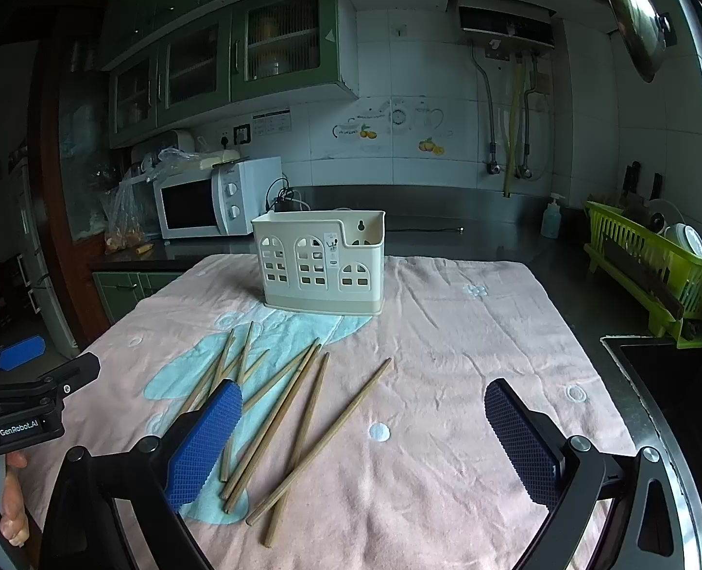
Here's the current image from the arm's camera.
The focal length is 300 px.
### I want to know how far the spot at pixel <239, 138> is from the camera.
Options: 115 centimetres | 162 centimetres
115 centimetres

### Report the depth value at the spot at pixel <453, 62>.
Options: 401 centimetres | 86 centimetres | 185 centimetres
86 centimetres

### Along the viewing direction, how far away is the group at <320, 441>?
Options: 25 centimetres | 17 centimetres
25 centimetres

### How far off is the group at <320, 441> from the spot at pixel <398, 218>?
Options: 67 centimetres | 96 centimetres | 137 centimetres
96 centimetres

